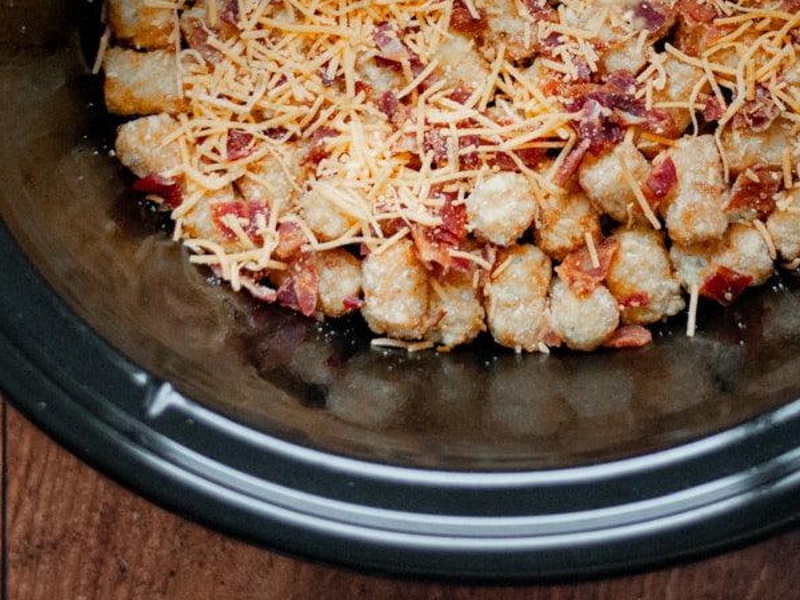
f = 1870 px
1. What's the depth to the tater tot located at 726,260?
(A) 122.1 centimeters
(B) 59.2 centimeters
(B) 59.2 centimeters
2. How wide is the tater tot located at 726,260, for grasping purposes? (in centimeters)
1.8 centimeters
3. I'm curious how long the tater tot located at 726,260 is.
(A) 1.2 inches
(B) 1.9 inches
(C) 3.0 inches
(A) 1.2 inches
